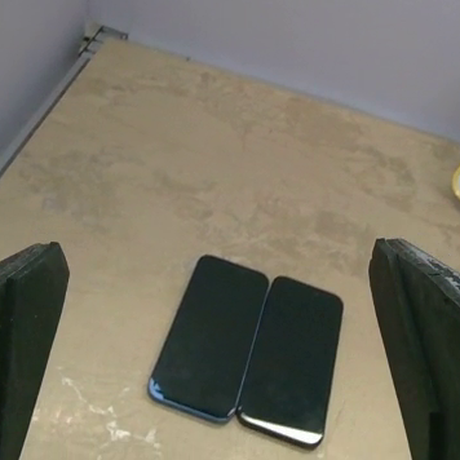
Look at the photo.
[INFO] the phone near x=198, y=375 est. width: 69 millimetres
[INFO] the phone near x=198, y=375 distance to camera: 439 millimetres
